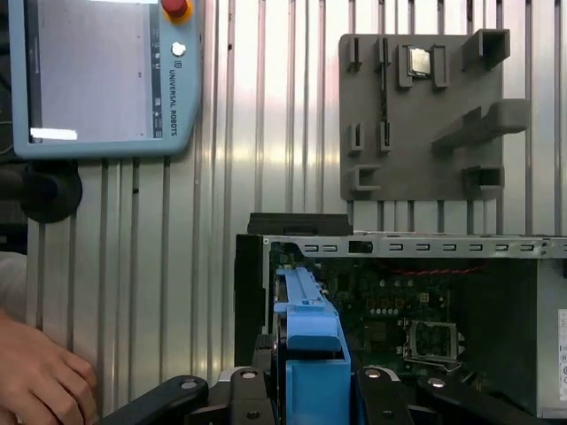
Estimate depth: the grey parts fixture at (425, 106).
It's about 45.4 cm away.
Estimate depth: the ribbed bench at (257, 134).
It's about 46.0 cm away.
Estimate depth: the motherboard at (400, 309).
It's about 43.6 cm away.
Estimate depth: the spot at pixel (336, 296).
It's about 43.7 cm away.
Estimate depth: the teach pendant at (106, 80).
It's about 42.6 cm away.
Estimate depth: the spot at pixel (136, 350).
It's about 44.9 cm away.
